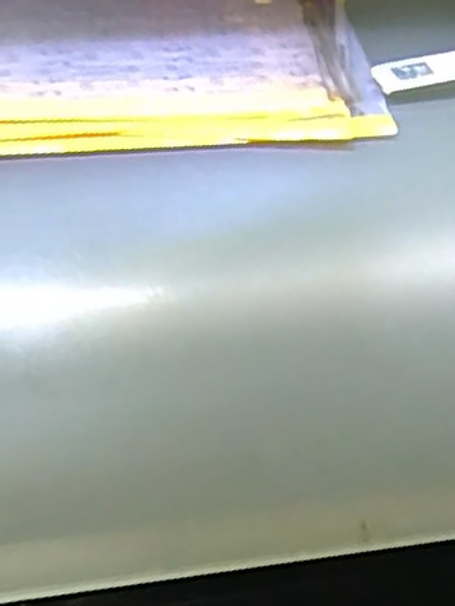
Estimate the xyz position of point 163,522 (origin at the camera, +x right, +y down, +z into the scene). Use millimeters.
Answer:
(-35, 120, 452)

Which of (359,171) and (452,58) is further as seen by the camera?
(452,58)

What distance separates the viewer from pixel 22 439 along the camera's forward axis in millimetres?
501

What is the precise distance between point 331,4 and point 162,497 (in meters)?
0.69

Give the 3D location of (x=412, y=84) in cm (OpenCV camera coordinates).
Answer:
(18.9, -22.2, 76.1)

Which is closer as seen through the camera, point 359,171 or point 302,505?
point 302,505

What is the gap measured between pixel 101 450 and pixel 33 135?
34.7 centimetres

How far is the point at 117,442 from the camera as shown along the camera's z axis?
1.658 feet

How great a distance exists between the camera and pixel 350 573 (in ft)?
1.48

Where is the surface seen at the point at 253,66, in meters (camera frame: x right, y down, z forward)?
(0.027, -0.249, 0.796)

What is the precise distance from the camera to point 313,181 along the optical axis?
0.69 metres

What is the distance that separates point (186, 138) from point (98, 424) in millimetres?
316

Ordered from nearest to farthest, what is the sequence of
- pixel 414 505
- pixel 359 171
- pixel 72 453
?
pixel 414 505 < pixel 72 453 < pixel 359 171

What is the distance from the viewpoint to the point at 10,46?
2.730 feet

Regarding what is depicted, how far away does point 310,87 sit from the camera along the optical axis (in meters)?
0.77

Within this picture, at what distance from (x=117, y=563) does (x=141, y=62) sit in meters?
0.54

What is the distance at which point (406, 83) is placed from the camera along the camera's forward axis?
0.76m

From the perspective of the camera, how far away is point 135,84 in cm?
77.1

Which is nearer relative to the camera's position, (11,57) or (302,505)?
(302,505)

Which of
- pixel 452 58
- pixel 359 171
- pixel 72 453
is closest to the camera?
pixel 72 453

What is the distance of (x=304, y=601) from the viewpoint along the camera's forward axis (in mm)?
468

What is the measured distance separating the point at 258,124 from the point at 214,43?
0.556 ft

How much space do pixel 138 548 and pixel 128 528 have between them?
0.052 ft
